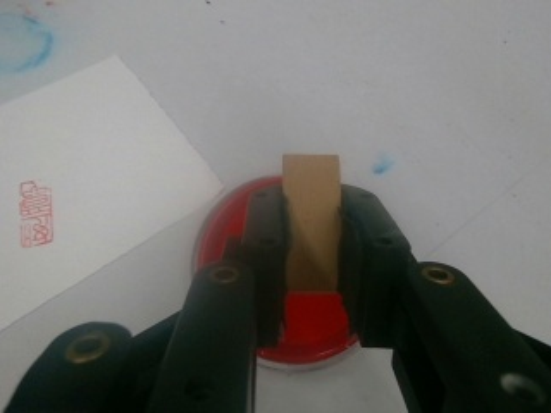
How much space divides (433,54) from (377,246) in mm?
188

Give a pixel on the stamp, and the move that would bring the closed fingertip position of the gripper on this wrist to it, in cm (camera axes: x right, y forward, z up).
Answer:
(312, 214), offset (0.0, -1.3, 0.4)

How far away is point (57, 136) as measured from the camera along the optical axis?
179mm

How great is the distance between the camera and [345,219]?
9.4cm

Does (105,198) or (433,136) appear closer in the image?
(105,198)

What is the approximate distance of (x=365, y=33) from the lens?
0.222 meters

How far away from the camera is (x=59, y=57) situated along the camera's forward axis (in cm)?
19.9

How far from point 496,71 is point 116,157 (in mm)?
217

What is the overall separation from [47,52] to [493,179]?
24.2 cm

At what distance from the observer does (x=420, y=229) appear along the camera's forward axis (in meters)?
0.173

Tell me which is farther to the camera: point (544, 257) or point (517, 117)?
point (517, 117)

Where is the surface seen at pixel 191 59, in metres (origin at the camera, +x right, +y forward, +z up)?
(-0.046, 0.204, 0.080)

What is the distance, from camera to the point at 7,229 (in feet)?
0.521

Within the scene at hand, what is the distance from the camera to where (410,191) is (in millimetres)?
181

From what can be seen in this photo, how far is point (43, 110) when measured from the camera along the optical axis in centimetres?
18.4

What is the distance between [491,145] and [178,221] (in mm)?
165

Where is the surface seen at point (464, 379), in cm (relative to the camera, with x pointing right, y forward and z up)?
(2.6, 5.0, -2.4)

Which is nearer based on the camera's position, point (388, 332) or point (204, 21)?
point (388, 332)
